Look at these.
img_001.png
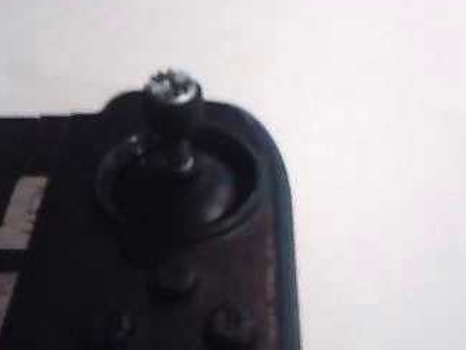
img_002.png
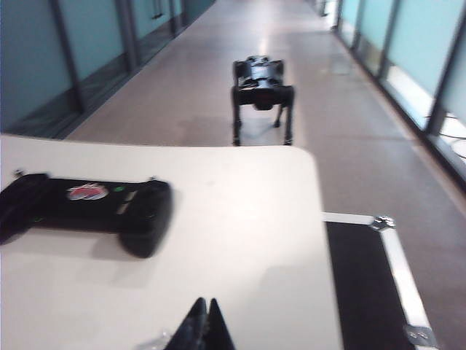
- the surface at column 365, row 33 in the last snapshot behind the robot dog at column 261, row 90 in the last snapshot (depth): 63.5 inches
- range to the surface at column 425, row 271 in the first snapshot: 5.6 inches
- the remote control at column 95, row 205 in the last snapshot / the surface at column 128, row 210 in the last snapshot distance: 2.1 inches
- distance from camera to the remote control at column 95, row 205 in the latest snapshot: 16.0 inches
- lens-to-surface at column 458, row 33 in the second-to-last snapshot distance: 7.5 inches
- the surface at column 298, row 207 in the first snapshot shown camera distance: 6.0 inches
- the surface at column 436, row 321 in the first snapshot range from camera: 5.3 inches
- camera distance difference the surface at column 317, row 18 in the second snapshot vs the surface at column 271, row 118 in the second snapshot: 113.9 inches
